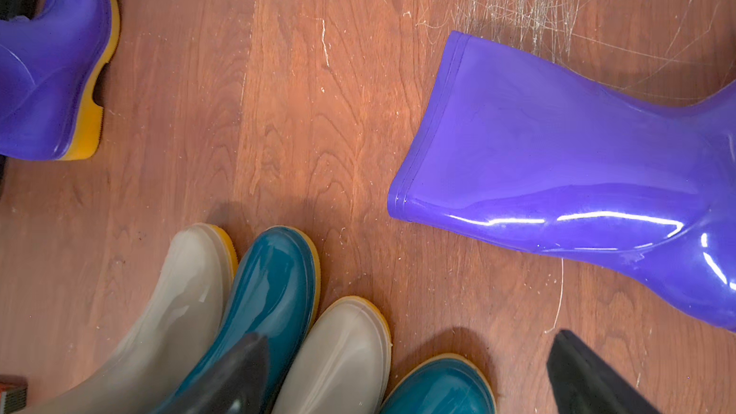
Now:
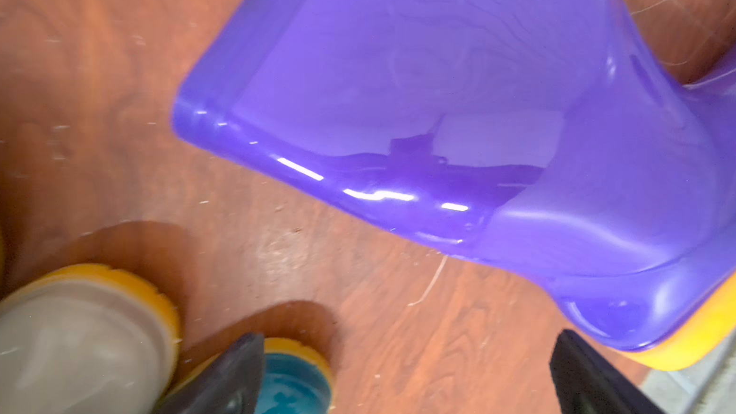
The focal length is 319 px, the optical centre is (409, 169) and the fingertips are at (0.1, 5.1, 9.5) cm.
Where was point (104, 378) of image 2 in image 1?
[359, 358]
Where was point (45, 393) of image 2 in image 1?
[333, 367]
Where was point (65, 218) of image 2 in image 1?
[342, 275]
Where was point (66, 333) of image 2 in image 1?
[343, 329]
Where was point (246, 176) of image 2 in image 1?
[418, 239]
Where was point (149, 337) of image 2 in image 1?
[378, 337]
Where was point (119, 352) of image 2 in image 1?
[366, 343]
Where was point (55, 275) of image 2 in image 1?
[339, 299]
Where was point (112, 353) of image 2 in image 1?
[363, 344]
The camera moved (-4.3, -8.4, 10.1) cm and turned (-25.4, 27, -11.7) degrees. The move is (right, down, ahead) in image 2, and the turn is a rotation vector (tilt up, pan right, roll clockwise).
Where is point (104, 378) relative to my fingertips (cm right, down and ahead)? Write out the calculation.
In image 1: (359, 358)
Lens distortion: small
Corrected for the turn = (359, 358) rotated by (25.4, -27, 11.7) degrees = (171, 187)
Disparity in y = 187 - 378 = -191 px
Pixels from centre = 187 - 169 = 18 px
Depth = (focal length × move down - pixels from centre × move ahead) / disparity = (319 × (-8.4) - 18 × 10.1) / (-191) = (-2679.6 - 181.8) / (-191) = -2861.4 / (-191) = 15.0 cm
Right of the camera ≈ -14.4 cm
Down from the camera ≈ 9.2 cm
Offset = (right, down, depth) - fingertips = (-14.4, 9.2, 15.0) - (0.1, 5.1, 9.5) = (-14.5, 4.1, 5.5) cm
If I closed now, would that point be between the fingertips? no
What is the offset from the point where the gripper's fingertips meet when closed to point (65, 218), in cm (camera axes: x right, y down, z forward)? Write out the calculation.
In image 1: (342, 275)
Lens distortion: small, but non-square pixels can throw off triangulation
Estimated depth ≈ 15.0 cm
Right of the camera ≈ -16.2 cm
Down from the camera ≈ 2.1 cm
Offset = (right, down, depth) - fingertips = (-16.2, 2.1, 15.0) - (0.1, 5.1, 9.5) = (-16.3, -3.0, 5.5) cm
If I closed now, would that point be between the fingertips? no
